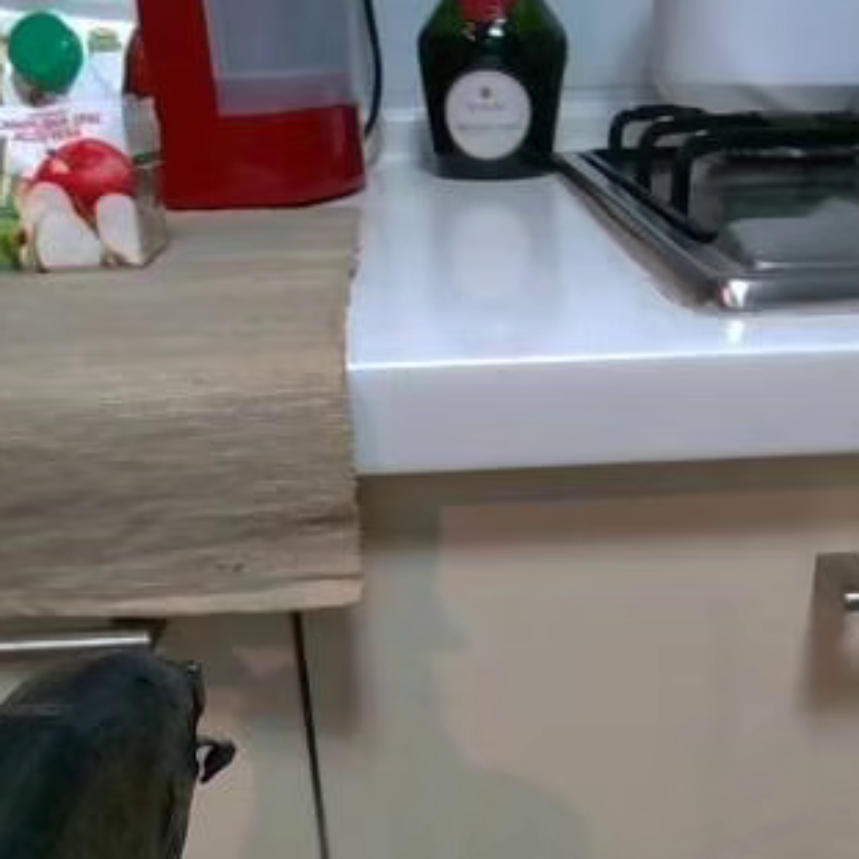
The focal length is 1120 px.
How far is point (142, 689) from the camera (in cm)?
8.9
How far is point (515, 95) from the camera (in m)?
0.702
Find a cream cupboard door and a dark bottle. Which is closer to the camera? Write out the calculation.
Cream cupboard door: pixel (719, 843), depth ≈ 43.5 cm
Dark bottle: pixel (490, 56), depth ≈ 69.1 cm
Compare the depths: 43.5 < 69.1
Closer: cream cupboard door
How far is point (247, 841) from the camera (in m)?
0.424
